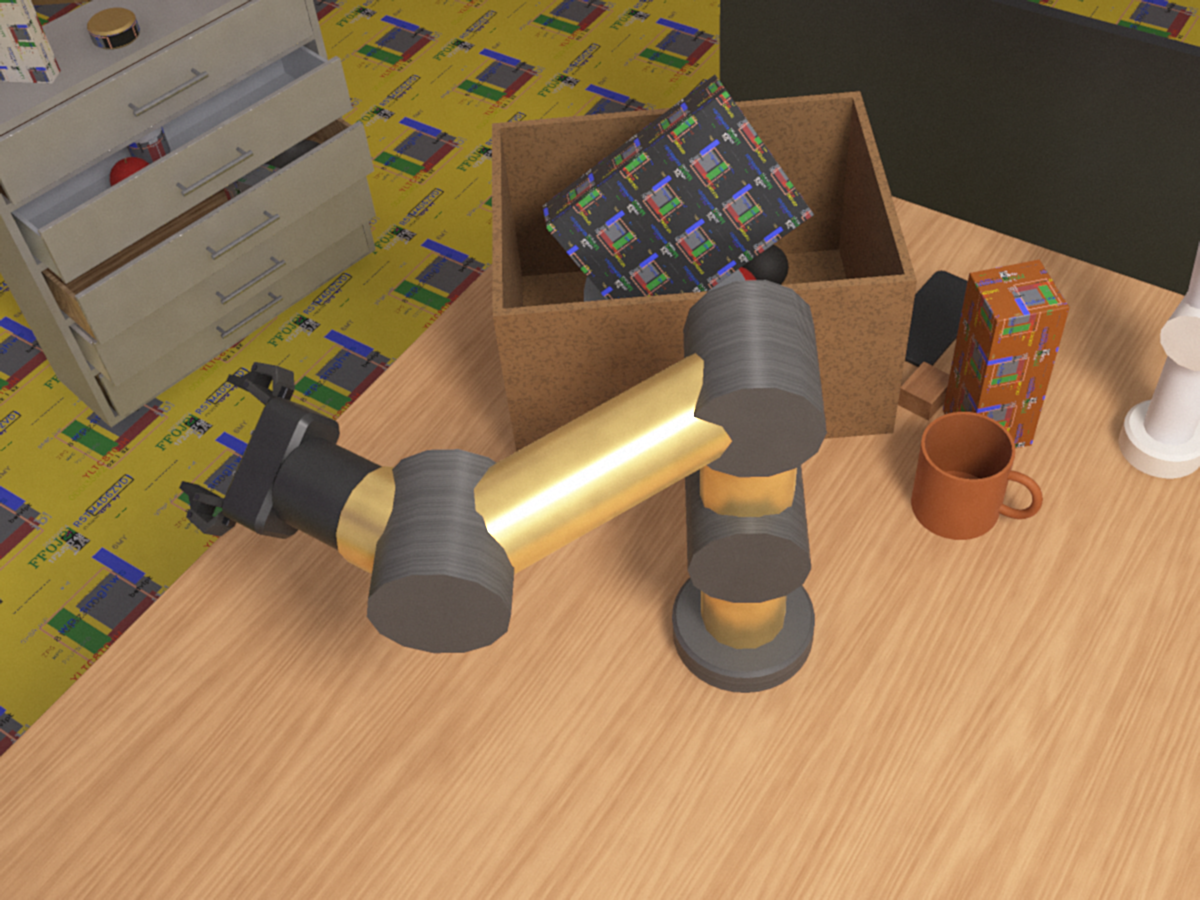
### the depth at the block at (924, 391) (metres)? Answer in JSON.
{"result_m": 1.44}

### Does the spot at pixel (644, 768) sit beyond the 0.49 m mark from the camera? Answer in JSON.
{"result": true}

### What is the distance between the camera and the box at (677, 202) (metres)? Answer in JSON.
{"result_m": 1.31}

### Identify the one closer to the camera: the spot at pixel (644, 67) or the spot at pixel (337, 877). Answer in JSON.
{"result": "spot at pixel (337, 877)"}

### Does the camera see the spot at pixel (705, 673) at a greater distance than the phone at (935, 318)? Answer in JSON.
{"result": false}

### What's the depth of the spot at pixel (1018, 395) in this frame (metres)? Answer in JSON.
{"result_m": 1.35}

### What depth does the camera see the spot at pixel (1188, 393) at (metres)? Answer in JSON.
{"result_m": 1.31}

